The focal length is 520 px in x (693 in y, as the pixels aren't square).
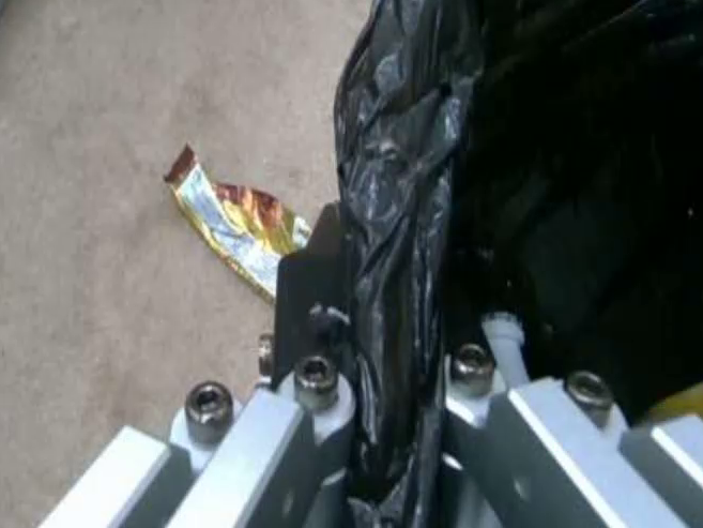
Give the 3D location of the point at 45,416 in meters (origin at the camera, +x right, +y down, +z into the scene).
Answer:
(-0.255, 0.095, 0.403)

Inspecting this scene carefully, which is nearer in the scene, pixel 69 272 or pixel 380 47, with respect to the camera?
pixel 380 47

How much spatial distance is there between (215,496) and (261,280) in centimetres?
39.3

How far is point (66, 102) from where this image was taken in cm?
57.9

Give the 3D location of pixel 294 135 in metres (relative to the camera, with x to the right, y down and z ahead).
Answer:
(-0.064, -0.108, 0.570)

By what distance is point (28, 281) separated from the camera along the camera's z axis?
452 mm

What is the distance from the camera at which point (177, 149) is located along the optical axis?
0.553m

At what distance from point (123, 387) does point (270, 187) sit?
0.210m

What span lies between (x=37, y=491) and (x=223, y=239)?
0.220 meters

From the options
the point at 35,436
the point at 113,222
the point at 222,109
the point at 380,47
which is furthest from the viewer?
the point at 222,109

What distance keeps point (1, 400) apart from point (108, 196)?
0.180 metres

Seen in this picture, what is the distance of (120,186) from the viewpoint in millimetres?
516

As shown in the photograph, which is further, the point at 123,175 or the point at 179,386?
the point at 123,175

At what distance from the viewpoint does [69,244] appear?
1.559 ft

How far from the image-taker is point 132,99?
58.7 cm

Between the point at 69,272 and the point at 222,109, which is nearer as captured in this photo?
the point at 69,272

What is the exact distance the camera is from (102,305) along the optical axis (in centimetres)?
44.9

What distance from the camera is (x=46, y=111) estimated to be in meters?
0.567

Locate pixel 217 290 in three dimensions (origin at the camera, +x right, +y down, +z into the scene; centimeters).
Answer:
(-12.5, 1.8, 47.1)

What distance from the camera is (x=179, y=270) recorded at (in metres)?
0.476

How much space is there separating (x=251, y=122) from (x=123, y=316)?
8.80 inches

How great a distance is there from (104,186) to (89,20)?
254 mm

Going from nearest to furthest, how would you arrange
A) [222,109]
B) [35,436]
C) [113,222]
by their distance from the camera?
[35,436], [113,222], [222,109]
